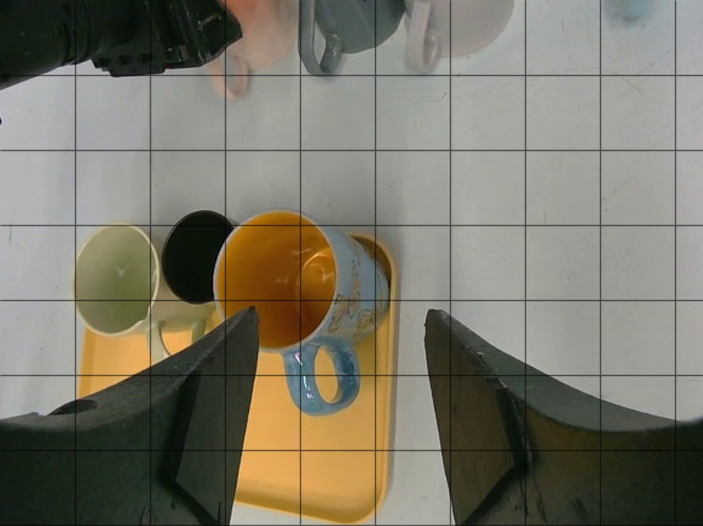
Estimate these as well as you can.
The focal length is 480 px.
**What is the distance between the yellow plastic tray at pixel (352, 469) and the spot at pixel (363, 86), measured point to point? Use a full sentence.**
The real-world distance between the yellow plastic tray at pixel (352, 469) and the spot at pixel (363, 86) is approximately 12.4 inches.

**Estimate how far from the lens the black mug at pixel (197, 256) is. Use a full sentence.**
From where the picture was taken, the black mug at pixel (197, 256) is about 14.2 inches away.

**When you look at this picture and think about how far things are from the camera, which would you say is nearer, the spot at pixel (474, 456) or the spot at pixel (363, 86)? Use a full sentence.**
Out of the spot at pixel (474, 456) and the spot at pixel (363, 86), closest to the camera is the spot at pixel (474, 456).

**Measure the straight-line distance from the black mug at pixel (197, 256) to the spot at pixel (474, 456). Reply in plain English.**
Straight-line distance, the black mug at pixel (197, 256) to the spot at pixel (474, 456): 12.0 inches.

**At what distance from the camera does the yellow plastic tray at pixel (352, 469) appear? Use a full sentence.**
Relative to the camera, the yellow plastic tray at pixel (352, 469) sits at a depth of 14.3 inches.

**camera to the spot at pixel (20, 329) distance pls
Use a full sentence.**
The spot at pixel (20, 329) lies at roughly 19.9 inches from the camera.

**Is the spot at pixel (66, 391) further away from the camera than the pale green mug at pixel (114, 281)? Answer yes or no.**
yes

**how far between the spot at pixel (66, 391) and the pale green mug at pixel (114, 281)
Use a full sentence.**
From the spot at pixel (66, 391) to the pale green mug at pixel (114, 281) it is 6.4 inches.

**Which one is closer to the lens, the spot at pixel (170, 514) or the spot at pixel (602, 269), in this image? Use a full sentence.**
Of the spot at pixel (170, 514) and the spot at pixel (602, 269), the camera is closer to the spot at pixel (170, 514).

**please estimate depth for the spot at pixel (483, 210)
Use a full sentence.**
The distance from the camera to the spot at pixel (483, 210) is 14.3 inches.

